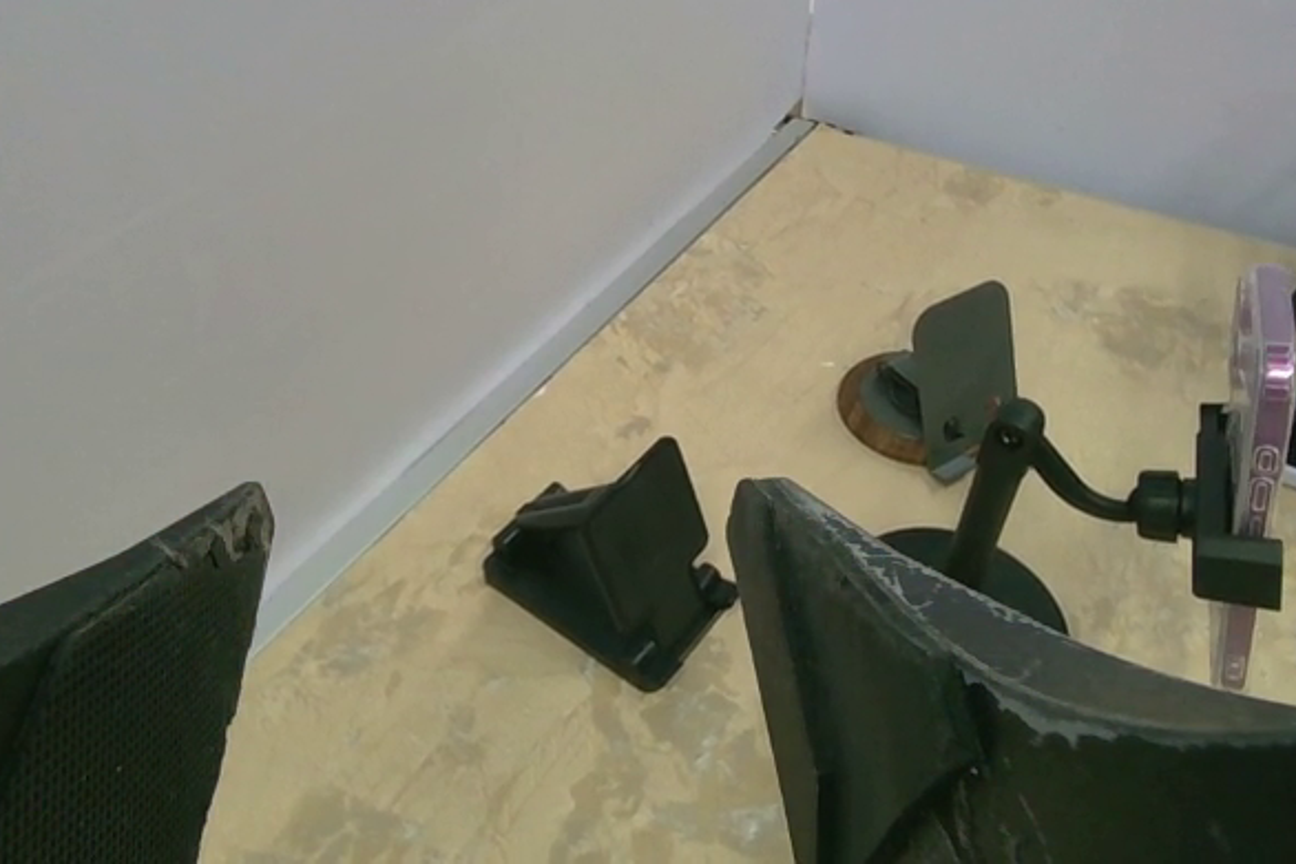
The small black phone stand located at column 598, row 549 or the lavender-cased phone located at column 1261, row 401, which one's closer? the lavender-cased phone
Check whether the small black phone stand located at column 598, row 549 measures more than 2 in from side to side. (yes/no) yes
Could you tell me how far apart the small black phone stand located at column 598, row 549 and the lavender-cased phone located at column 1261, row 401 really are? roughly 24.3 cm
